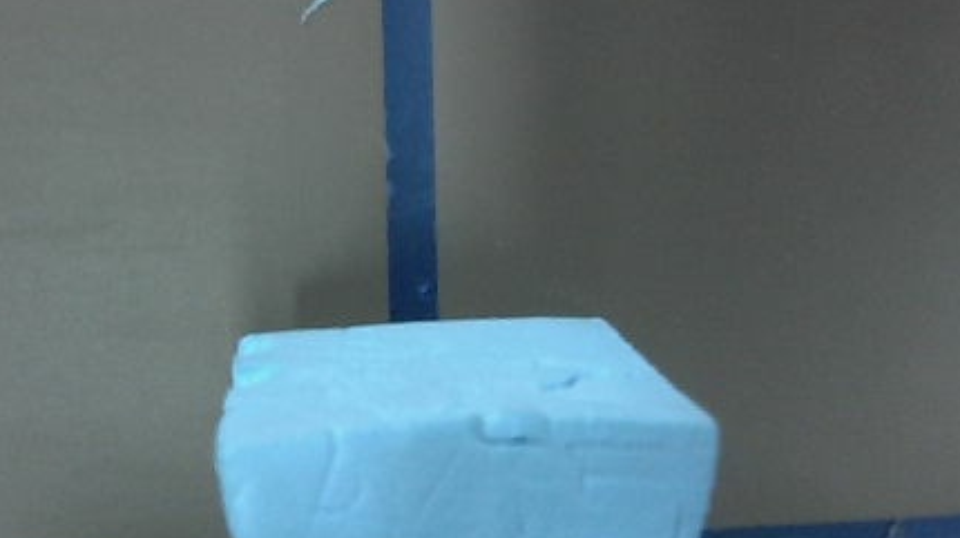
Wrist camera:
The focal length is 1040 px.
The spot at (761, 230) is 0.0 cm above the tabletop.
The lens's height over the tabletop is 20.6 cm.
